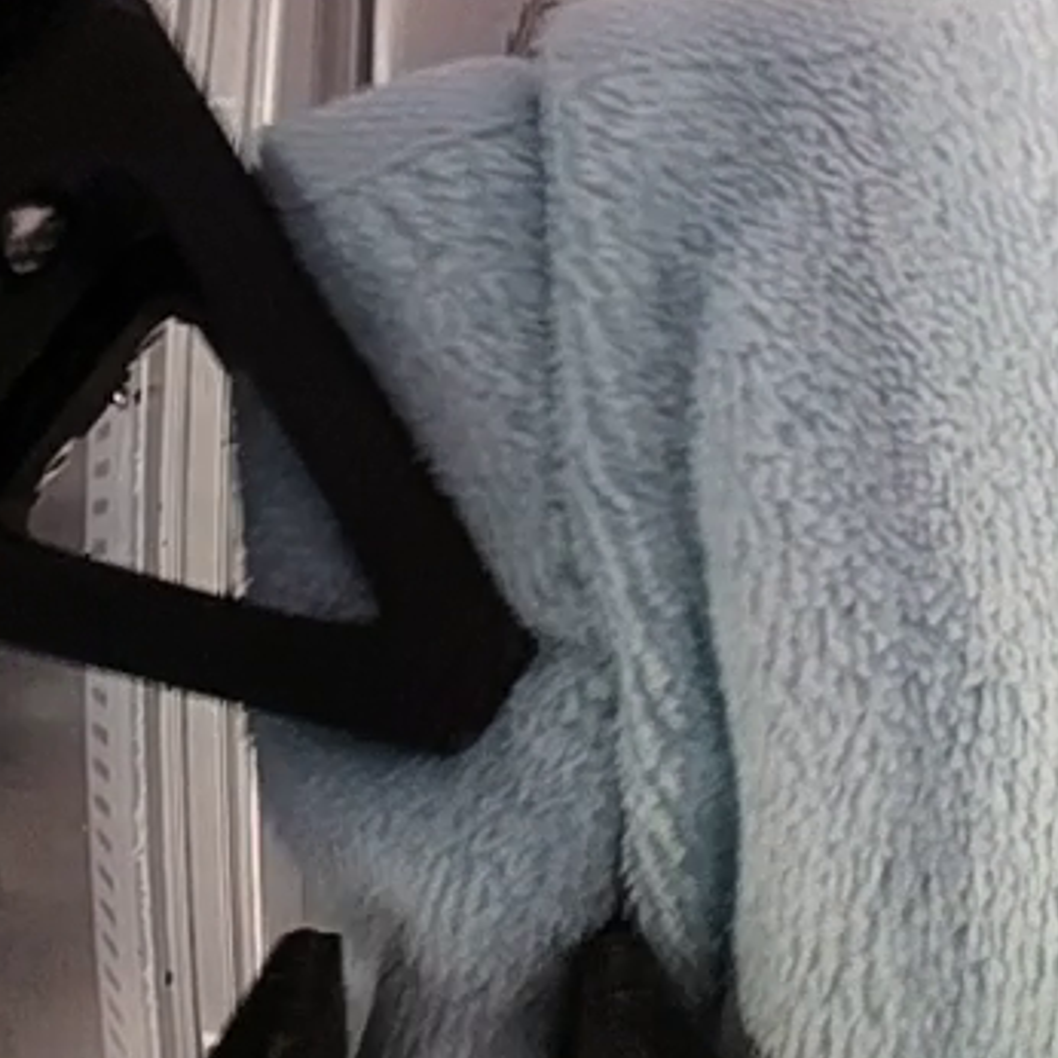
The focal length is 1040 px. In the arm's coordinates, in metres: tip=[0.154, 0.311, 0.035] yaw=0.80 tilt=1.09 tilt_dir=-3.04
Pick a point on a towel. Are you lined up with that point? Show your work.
Towel: pixel (900, 350)
Going straight down, the gripper lands at: (459, 967)
Error right in the image: about 0.042 m
Error up in the image: about 0.055 m
Image right, in the arm's axes = (cos(yaw), sin(yaw)) = (cos(0.80), sin(0.80)) = (0.697, 0.717)
Image up, in the arm's axes = (-sin(yaw), cos(yaw)) = (-0.717, 0.697)
Move = error right * image right + error up * image up = 0.042 * (0.697, 0.717) + 0.055 * (-0.717, 0.697) = (-0.010, 0.068) m
Goal = tip + move = (0.154, 0.311) + (-0.010, 0.068) = (0.144, 0.379) m
Distance to move = sqrt((-0.010)^2 + 0.068^2) = 0.069 m
Lined up (within 0.02 m)? 0.069 >= 0.02, so no
